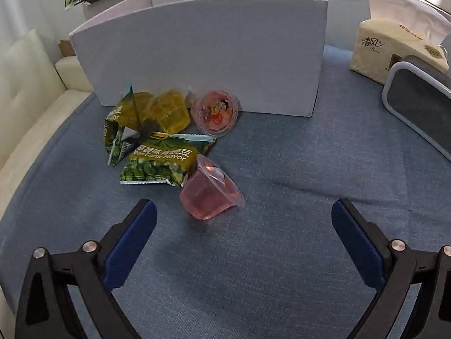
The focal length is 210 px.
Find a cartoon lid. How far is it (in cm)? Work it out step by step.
Pixel: (216, 115)
Edge pixels: (209, 134), (220, 90)
Apparent size = √((220 - 209)² + (134 - 90)²) = 45 px
Physical size ≈ 4.2 cm
Depth = focal length × physical size / apparent size = 210 × 4.2 / 45 = 19.6 cm
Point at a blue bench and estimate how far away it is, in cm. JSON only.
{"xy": [315, 212], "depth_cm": 14.6}
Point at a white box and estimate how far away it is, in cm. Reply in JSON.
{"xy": [205, 54], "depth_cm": 17.6}
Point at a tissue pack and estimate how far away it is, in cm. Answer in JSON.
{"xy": [397, 54], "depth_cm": 19.7}
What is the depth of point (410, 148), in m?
0.17
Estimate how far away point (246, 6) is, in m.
0.14
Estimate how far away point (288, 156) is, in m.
0.18
